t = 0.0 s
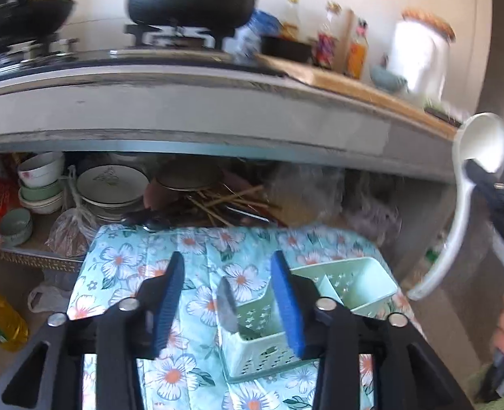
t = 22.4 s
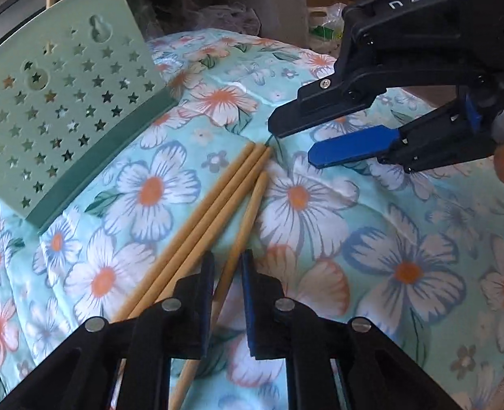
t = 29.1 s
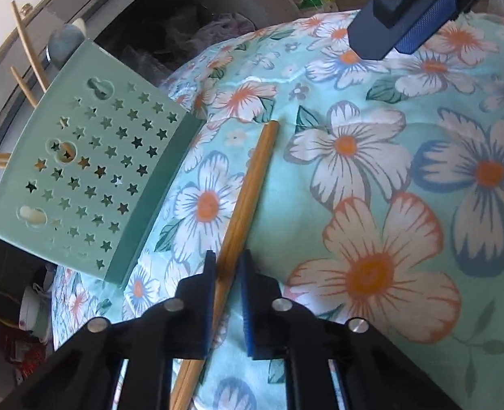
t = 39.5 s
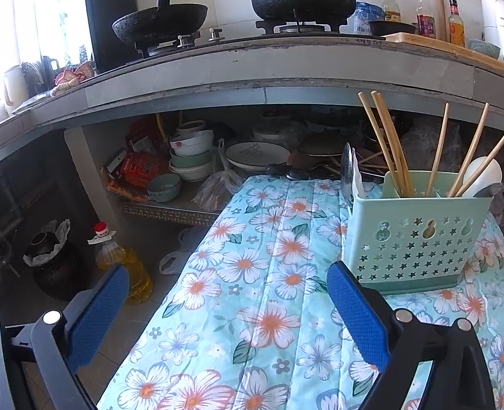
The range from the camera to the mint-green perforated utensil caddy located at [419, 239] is 22.4 centimetres.
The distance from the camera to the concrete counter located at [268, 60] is 33.3 centimetres.
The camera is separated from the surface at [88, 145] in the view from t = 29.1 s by 16.0 centimetres.
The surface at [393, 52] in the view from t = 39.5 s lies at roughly 26.9 centimetres from the camera.
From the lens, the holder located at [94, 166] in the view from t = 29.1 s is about 16.6 centimetres away.
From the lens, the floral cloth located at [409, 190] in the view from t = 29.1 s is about 8.5 centimetres away.
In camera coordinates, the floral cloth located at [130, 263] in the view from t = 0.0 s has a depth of 34.8 centimetres.
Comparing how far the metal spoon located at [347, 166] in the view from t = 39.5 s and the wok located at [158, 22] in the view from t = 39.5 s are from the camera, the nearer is the metal spoon.
